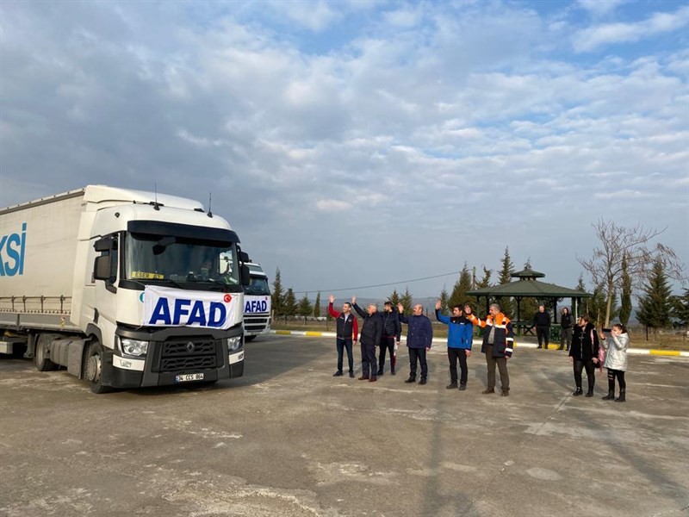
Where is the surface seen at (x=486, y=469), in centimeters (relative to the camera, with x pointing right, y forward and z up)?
(149, 549, -222)

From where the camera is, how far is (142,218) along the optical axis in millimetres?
8859

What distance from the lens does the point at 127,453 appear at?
19.1ft

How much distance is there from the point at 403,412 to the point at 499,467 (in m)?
2.80

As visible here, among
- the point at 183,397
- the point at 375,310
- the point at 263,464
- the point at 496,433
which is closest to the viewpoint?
the point at 263,464

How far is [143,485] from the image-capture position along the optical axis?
487 centimetres

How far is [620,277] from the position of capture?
84.0 feet

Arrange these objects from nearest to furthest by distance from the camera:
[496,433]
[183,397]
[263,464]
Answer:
[263,464] < [496,433] < [183,397]

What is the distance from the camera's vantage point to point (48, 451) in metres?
5.89

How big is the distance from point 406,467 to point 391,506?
108cm

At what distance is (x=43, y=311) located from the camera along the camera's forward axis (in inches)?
438

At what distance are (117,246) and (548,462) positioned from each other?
7133 millimetres

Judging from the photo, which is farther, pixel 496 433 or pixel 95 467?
pixel 496 433

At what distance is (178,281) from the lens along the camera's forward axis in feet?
28.6

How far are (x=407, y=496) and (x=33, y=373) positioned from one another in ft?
33.6

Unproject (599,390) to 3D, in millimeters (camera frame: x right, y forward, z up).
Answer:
(5246, 10719, -2716)

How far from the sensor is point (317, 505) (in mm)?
4449

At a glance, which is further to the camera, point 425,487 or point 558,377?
point 558,377

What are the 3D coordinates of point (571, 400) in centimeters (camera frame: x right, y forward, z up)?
(419, 964, -262)

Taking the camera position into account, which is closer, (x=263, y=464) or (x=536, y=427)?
(x=263, y=464)

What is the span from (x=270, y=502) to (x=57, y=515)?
1.70 meters

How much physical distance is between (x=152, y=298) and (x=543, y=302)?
69.9ft

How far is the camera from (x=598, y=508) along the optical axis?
177 inches
